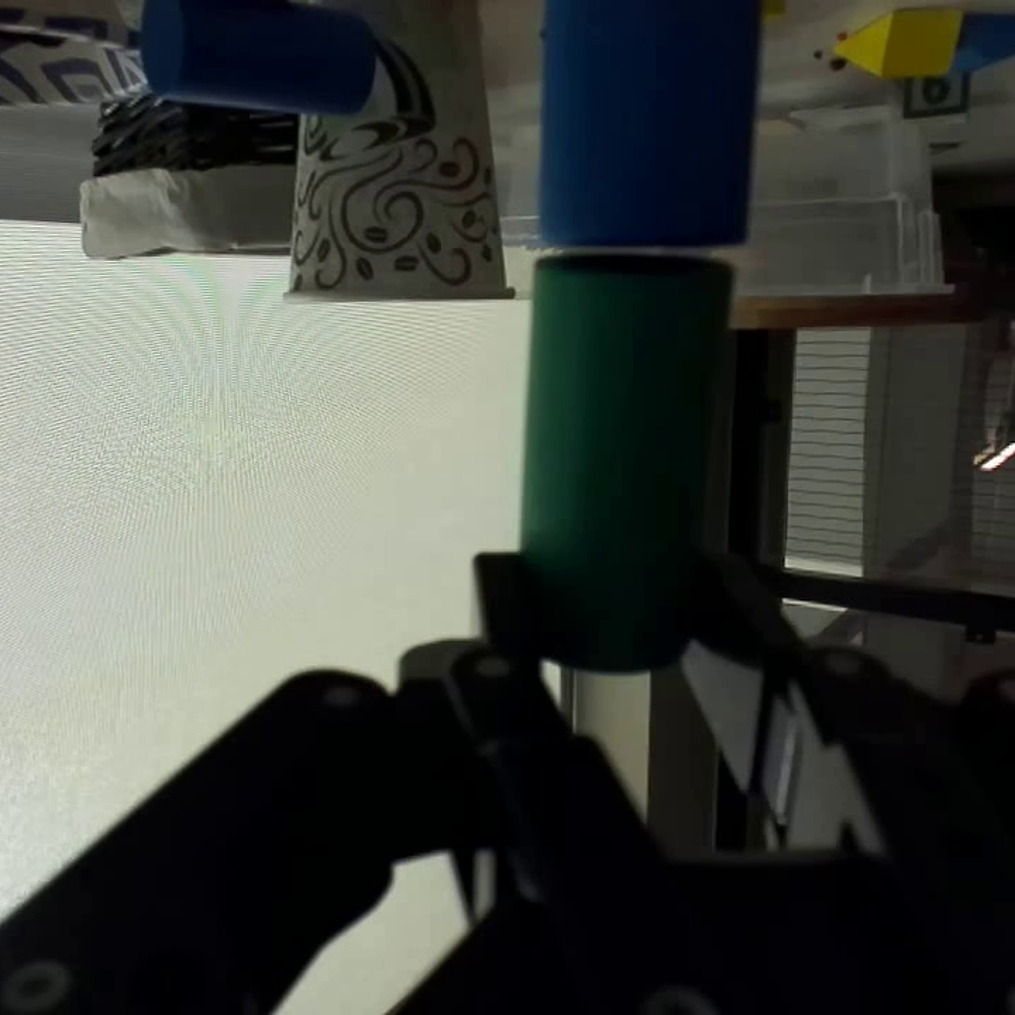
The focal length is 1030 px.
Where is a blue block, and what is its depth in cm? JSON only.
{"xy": [651, 128], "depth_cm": 13.3}
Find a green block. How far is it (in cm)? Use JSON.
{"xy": [619, 451], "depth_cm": 14.3}
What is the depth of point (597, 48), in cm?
13.2
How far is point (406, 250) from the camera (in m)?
0.35
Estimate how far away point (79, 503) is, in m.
0.74
